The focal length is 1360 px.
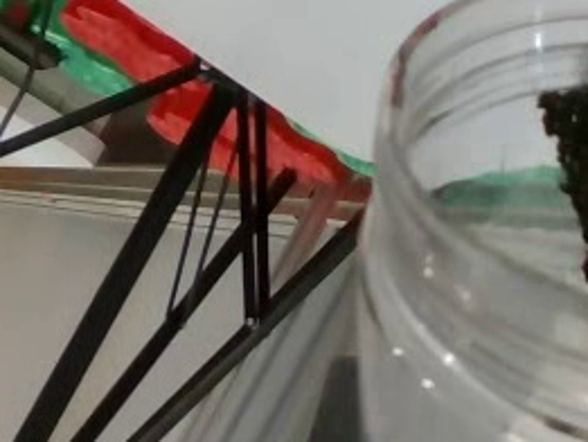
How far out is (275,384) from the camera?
114.2 centimetres

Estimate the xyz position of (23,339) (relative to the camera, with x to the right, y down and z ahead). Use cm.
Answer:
(-38.1, 16.7, 193.2)

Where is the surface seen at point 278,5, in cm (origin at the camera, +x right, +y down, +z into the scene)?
(-0.8, -10.5, 66.0)

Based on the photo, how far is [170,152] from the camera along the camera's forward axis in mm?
1651

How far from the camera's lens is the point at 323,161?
3.624 ft

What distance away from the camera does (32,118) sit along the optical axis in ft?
4.30

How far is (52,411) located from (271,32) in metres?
0.36

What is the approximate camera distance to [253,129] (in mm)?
957

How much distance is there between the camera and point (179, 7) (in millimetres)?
744

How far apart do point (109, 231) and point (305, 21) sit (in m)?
1.25

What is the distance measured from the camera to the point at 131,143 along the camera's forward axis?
69.06 inches

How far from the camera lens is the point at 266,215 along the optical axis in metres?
0.90

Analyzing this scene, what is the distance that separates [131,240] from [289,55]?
0.898ft

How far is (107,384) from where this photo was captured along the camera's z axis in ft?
5.03

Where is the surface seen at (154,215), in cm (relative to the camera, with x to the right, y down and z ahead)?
(-9.7, -0.4, 94.4)
